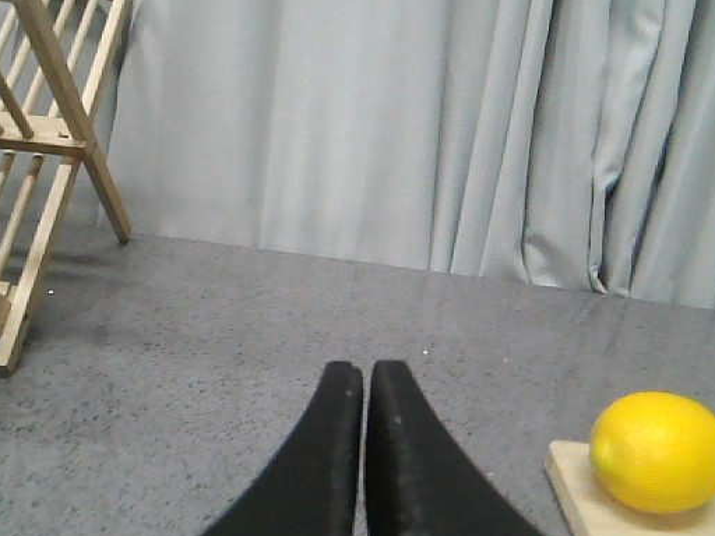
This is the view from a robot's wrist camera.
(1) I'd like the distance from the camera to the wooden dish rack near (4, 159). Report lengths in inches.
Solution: Approx. 22.1 inches
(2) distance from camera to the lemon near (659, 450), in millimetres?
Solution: Approx. 386 millimetres
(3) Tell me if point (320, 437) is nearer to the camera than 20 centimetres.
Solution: Yes
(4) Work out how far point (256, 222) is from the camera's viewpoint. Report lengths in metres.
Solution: Approx. 0.789 metres
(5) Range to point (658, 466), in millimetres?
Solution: Approx. 384 millimetres
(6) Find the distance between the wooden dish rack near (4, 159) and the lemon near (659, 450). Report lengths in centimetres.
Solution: Approx. 51.8 centimetres
